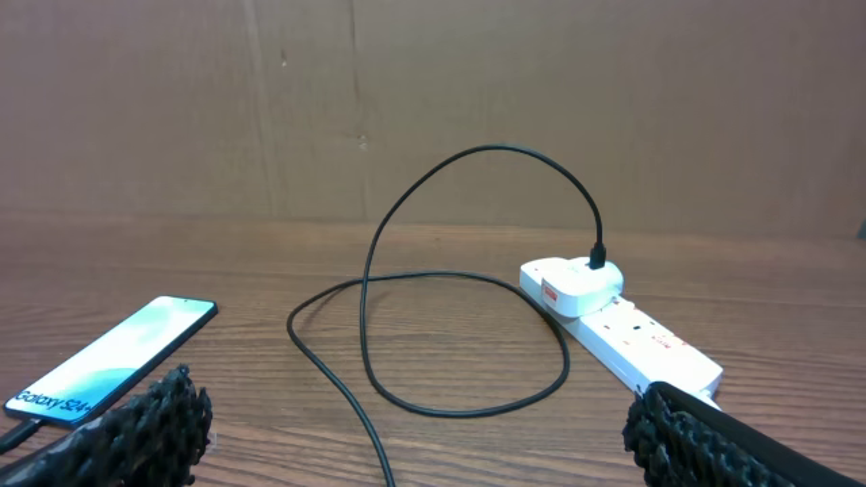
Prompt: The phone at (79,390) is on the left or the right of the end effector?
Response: Left.

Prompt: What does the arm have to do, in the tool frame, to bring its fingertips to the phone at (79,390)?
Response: Left: 27.7 cm, down: 17.7 cm and forward: 18.9 cm.

